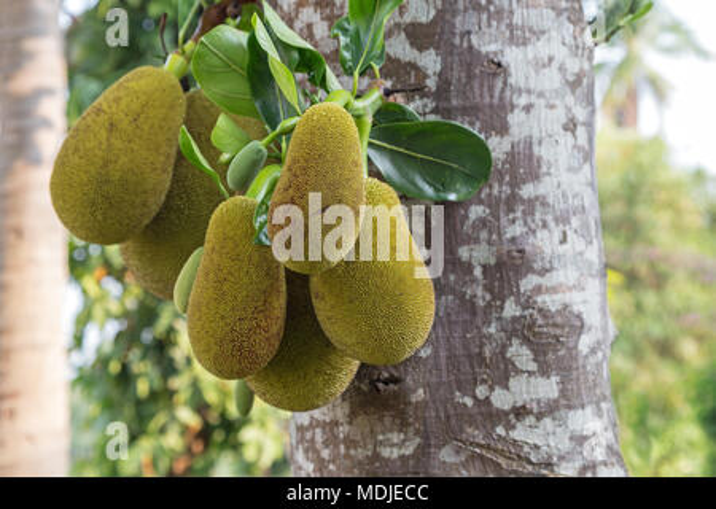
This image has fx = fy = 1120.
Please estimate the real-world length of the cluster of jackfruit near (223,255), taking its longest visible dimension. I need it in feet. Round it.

2 feet

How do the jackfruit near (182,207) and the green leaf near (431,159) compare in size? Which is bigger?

the jackfruit

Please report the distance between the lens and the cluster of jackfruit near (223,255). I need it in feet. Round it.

6 feet

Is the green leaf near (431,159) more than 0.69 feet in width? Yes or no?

no

